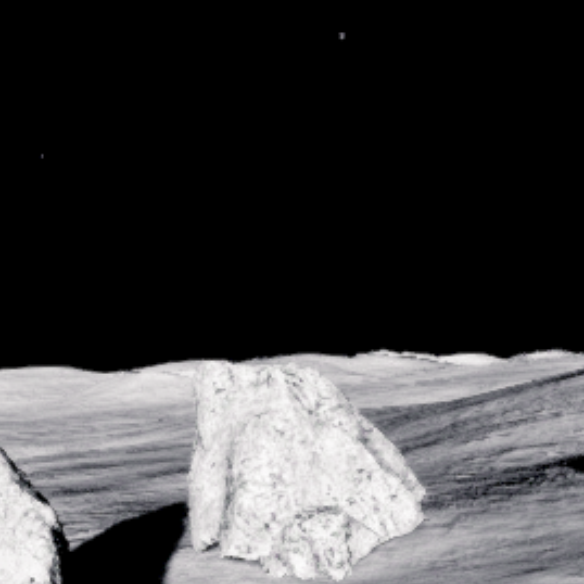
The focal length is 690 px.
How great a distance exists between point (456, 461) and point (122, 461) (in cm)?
5242

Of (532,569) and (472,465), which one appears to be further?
(472,465)

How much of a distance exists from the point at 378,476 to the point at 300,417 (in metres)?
2.64

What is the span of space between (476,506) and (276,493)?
22.7ft

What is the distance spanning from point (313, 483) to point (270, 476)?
1337mm

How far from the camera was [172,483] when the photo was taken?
4790cm

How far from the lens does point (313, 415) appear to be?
21.4m

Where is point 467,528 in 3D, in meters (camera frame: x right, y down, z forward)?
(4.50, 6.51, 20.42)

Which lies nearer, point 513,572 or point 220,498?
point 513,572

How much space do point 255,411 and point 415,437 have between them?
28.9 meters

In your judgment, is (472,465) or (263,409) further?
(472,465)

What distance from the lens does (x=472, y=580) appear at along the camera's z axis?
53.4ft

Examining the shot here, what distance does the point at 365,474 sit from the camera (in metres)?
20.7

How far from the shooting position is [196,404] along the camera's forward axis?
2395cm

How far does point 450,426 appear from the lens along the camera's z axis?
1928 inches

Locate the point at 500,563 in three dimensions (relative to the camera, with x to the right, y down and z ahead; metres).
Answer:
(4.45, 6.18, 17.10)

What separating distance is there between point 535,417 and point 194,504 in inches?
1003

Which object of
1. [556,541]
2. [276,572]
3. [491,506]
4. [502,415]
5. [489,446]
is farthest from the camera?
[502,415]

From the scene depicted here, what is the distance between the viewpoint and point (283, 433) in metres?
20.0

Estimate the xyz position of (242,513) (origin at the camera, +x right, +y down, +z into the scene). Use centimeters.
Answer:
(-155, 622, 1953)

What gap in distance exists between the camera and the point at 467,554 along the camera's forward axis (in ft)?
60.3

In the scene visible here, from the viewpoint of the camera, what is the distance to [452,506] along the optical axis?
77.1ft

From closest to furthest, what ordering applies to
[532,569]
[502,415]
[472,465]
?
[532,569], [472,465], [502,415]
